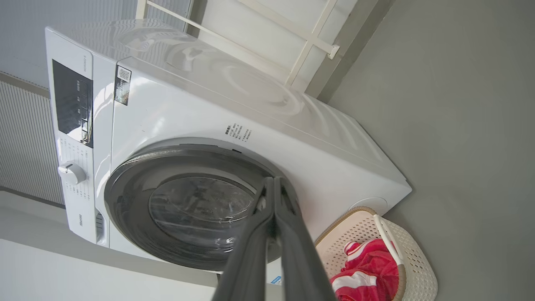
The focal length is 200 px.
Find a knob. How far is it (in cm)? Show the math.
Position in the image: (71, 172)
Opposite edges: (66, 162), (77, 183)
Size in pixels = √((77 − 66)² + (183 − 162)²) = 24 px
Real size ≈ 5.5 cm
Distance from the camera = focal length × real size / size in pixels = 200 × 5.5 / 24 = 45.8 cm
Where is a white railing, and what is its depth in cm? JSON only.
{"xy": [309, 36], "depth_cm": 113.6}
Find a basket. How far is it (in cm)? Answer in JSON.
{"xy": [361, 226], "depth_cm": 55.2}
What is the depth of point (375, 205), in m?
0.54
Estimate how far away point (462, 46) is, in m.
0.53
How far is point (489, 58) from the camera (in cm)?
45.5
